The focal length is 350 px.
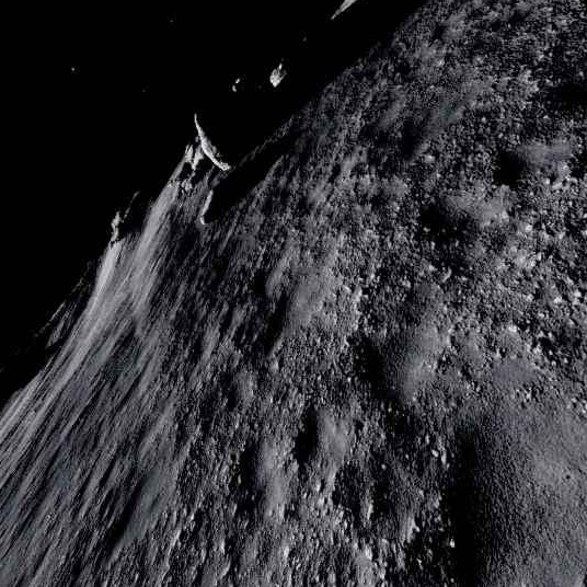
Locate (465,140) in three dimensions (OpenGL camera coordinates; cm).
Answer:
(258, 229, -521)

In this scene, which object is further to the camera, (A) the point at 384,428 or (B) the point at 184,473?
(B) the point at 184,473

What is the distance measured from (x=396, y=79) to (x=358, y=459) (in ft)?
27.9

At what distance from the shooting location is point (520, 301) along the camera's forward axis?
3.23 metres

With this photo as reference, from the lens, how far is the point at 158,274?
1468cm

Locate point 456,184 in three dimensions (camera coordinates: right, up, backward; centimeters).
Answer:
(225, 151, -481)

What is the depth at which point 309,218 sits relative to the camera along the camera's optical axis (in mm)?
7620

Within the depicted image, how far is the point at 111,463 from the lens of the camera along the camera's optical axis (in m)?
7.79

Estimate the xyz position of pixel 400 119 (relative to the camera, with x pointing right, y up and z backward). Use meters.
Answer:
(2.16, 3.51, -7.05)

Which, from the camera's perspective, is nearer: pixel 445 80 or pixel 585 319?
pixel 585 319

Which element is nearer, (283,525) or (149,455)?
(283,525)

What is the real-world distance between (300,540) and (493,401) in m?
2.26

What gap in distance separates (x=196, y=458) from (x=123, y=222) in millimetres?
32101

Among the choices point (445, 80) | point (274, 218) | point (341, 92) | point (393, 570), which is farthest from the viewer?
point (341, 92)

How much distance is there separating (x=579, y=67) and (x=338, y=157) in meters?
4.62

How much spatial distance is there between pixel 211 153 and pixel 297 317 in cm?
1023

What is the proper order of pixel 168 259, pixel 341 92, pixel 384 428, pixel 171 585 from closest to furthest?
pixel 384 428
pixel 171 585
pixel 341 92
pixel 168 259

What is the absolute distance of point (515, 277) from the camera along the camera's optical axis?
342 cm

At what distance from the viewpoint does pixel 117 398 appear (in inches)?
399

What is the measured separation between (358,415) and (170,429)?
4423mm

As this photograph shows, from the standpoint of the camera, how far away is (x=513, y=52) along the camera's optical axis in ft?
18.6

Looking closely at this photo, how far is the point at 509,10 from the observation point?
6412 mm

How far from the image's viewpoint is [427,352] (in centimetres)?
365
